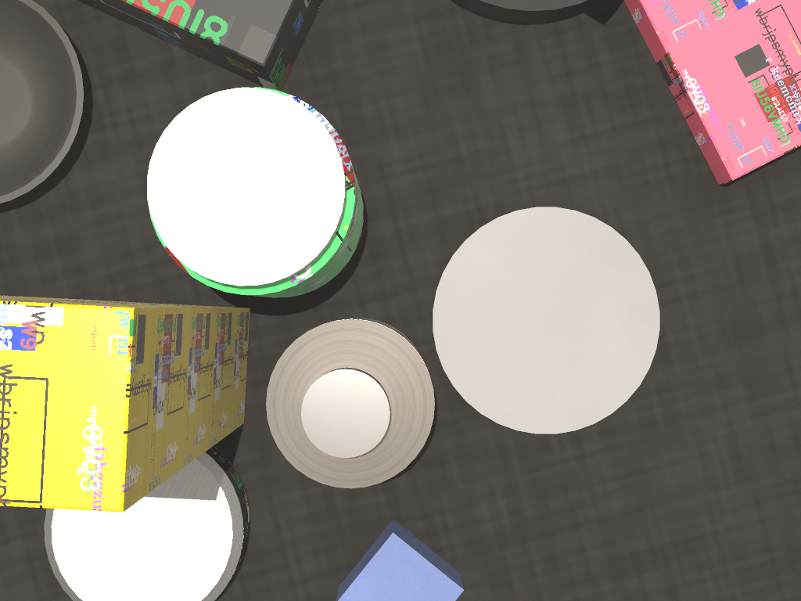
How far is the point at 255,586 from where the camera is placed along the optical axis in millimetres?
641

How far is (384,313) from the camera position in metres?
0.642

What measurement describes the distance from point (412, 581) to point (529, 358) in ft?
0.367

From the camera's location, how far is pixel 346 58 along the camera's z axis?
0.642m

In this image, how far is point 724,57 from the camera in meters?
0.616

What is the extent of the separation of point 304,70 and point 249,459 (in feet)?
0.578

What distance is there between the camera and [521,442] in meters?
0.641

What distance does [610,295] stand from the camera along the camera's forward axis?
0.638m

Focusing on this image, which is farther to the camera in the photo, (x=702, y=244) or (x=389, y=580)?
(x=702, y=244)

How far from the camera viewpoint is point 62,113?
2.065 feet

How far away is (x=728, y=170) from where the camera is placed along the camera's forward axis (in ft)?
2.020

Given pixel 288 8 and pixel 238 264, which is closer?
pixel 238 264

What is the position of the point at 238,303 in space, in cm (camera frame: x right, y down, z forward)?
(-7.2, 0.1, 64.2)

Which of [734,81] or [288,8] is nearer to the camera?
[288,8]

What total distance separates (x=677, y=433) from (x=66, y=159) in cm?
30.0

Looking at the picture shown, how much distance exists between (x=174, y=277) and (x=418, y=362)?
0.525 feet

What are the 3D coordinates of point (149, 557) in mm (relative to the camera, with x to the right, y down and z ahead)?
(-106, 109, 606)
